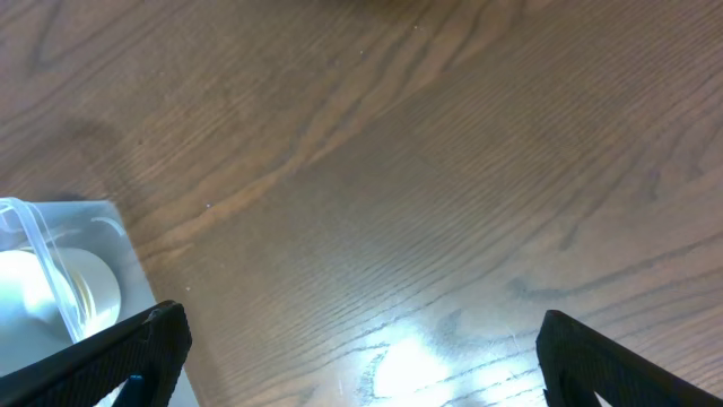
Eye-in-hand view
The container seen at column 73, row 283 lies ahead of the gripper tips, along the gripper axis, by 154 mm.
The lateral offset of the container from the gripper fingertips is 219 mm to the left.
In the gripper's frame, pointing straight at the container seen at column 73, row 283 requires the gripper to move down.
